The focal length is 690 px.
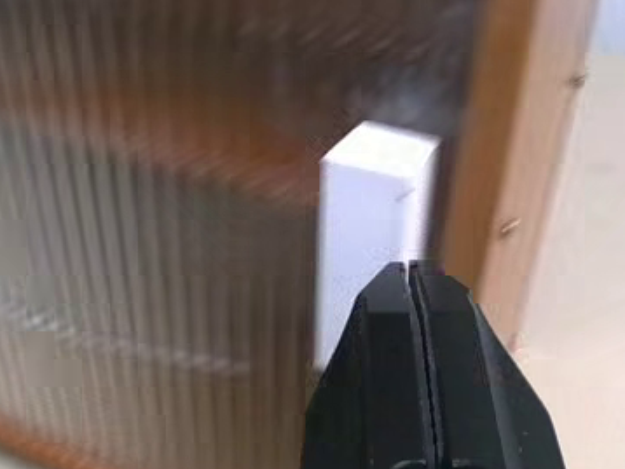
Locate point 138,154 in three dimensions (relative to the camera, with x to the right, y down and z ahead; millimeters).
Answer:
(-43, -20, 173)

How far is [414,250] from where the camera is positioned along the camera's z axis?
0.414ft

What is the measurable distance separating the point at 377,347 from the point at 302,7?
8.6 centimetres

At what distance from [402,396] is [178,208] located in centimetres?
10.0

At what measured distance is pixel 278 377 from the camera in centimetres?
18.3

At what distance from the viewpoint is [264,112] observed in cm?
15.9

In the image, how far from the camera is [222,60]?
0.518 ft

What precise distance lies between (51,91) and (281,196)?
0.07m

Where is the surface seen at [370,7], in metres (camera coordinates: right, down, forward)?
(0.012, -0.044, 0.135)

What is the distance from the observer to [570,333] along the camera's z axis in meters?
0.33

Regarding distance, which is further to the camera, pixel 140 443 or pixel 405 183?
pixel 140 443

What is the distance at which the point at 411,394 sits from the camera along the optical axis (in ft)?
0.25

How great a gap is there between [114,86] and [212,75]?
29 mm

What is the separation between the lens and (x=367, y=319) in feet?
0.28

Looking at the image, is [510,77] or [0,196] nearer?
[510,77]

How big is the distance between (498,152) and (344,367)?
0.07 metres

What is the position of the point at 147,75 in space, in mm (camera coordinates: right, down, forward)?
(-40, -38, 169)

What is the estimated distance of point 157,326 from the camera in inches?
7.98

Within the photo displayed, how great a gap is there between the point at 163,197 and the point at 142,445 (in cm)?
11.1

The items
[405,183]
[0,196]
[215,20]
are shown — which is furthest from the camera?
[0,196]

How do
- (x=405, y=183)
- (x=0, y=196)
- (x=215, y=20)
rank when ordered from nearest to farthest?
(x=405, y=183), (x=215, y=20), (x=0, y=196)

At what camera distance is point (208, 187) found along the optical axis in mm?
163

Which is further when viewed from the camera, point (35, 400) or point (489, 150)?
point (35, 400)
